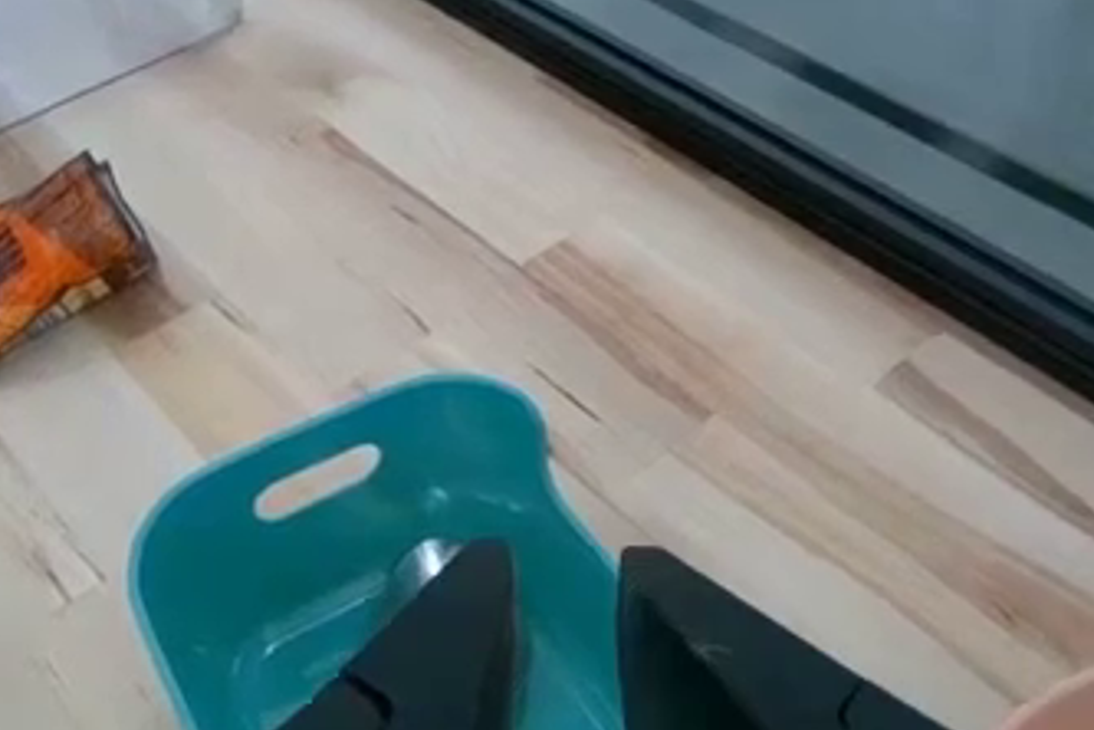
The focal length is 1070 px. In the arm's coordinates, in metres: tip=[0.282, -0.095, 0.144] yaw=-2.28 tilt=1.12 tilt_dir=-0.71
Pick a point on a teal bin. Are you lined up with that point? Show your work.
Teal bin: at (372, 540)
Where the gripper would land if lowered vertically: below the picture
Error right in the picture: about -0.037 m
Error up in the picture: about 0.108 m
Picture right, in the arm's axes = (cos(yaw), sin(yaw)) = (cos(-2.28), sin(-2.28)) = (-0.651, -0.759)
Picture up, in the arm's axes = (-sin(yaw), cos(yaw)) = (0.759, -0.651)
Move = error right * picture right + error up * picture up = -0.037 * (-0.651, -0.759) + 0.108 * (0.759, -0.651) = (0.106, -0.042) m
Goal = tip + move = (0.282, -0.095) + (0.106, -0.042) = (0.388, -0.137) m
Length of the move = sqrt(0.106^2 + (-0.042)^2) = 0.114 m
Lined up (within 0.02 m)? 0.114 >= 0.02, so no
